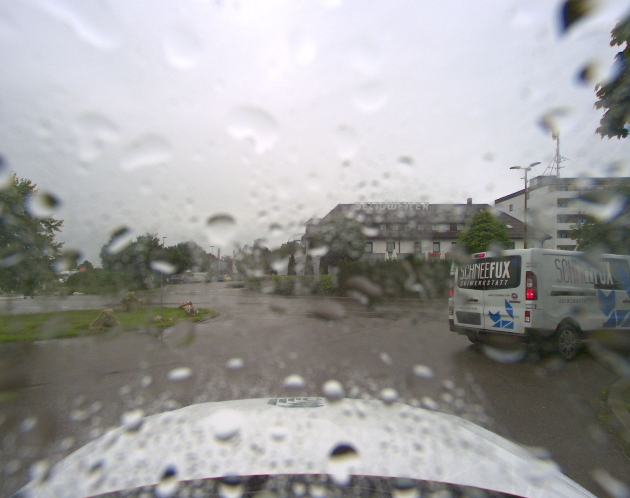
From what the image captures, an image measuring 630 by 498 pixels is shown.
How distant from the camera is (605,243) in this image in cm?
2626

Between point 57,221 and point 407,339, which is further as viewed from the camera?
point 57,221

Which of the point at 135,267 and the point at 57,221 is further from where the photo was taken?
the point at 135,267

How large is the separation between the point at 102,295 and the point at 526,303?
35.0 metres

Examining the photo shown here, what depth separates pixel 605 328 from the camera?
21.5 feet

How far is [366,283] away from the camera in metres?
26.6

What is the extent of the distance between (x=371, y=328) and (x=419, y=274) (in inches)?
666

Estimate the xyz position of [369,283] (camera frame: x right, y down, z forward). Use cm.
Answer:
(420, 270, 2644)

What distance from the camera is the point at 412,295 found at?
25.4 metres

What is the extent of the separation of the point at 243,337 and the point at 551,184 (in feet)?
246

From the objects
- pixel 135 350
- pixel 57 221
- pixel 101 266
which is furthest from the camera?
pixel 101 266

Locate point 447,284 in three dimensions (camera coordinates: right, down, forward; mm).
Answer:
(2839, 771, 7406)

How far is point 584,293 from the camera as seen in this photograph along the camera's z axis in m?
6.40

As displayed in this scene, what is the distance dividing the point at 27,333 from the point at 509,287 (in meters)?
11.2

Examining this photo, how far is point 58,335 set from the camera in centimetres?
785

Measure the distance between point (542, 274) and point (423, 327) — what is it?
4585 mm

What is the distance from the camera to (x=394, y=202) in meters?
52.2

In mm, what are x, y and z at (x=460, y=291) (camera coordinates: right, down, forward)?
(2937, 868, 6979)

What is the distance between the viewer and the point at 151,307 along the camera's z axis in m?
16.5

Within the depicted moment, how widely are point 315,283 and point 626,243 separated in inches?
887

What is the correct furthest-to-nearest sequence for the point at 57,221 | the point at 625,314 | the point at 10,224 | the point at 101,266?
the point at 101,266 → the point at 57,221 → the point at 10,224 → the point at 625,314

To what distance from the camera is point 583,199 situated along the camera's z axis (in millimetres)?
66108

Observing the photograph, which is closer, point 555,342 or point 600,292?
point 555,342
